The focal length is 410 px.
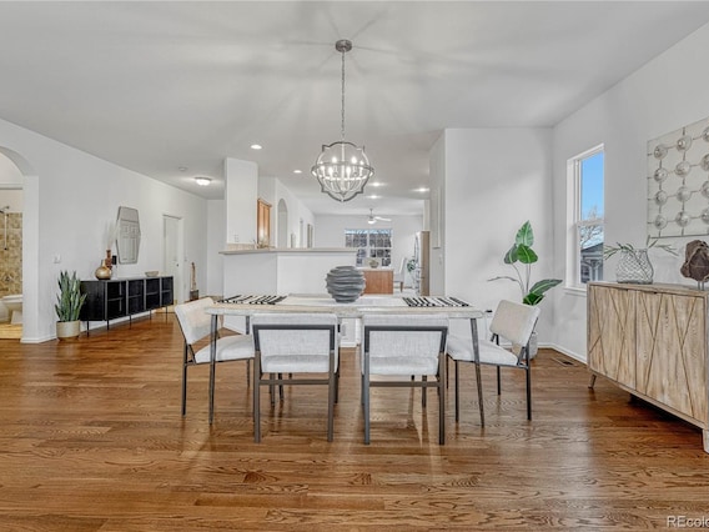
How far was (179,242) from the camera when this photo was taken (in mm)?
9119

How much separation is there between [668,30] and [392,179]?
5.21 m

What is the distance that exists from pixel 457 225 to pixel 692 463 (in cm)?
320

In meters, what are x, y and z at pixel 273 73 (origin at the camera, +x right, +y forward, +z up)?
(-0.68, 3.45, 1.63)

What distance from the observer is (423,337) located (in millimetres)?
2395

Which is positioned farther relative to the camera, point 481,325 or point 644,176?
point 481,325

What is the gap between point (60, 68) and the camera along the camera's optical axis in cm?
329

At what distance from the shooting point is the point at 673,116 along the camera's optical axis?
308 centimetres

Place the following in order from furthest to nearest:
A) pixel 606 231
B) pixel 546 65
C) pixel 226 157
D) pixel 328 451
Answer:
pixel 226 157 > pixel 606 231 > pixel 546 65 > pixel 328 451

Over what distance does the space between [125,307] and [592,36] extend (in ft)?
21.4

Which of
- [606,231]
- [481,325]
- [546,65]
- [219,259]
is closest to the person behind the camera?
[546,65]

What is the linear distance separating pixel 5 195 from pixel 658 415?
924 cm

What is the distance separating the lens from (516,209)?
4941 millimetres

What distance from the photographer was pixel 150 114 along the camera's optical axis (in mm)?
4368

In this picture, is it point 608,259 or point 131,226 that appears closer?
point 608,259

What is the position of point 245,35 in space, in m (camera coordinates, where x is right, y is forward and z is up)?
(-0.76, 2.85, 1.61)

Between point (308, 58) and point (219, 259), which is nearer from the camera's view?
point (308, 58)

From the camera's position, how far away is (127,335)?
5736 mm

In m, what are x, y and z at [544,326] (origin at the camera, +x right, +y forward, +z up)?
(2.30, 4.97, -0.73)

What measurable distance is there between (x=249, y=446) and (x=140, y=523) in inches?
29.1

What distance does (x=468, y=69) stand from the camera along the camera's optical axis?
3380 mm

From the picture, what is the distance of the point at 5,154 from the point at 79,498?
15.4 ft

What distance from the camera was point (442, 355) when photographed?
2389mm
